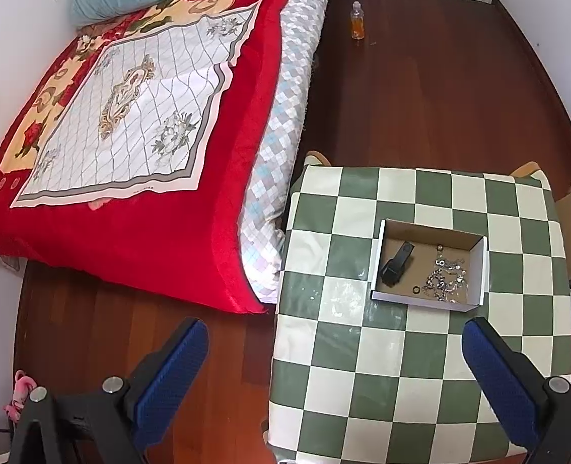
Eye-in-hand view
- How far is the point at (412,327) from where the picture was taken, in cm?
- approximately 47.3 centimetres
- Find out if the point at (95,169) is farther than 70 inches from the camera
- nope
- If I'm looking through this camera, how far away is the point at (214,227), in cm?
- approximately 56.9 centimetres
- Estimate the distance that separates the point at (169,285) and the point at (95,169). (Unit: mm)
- approximately 390 millimetres
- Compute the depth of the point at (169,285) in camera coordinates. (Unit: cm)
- approximately 74.0 centimetres
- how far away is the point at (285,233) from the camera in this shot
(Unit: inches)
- approximately 25.4 inches
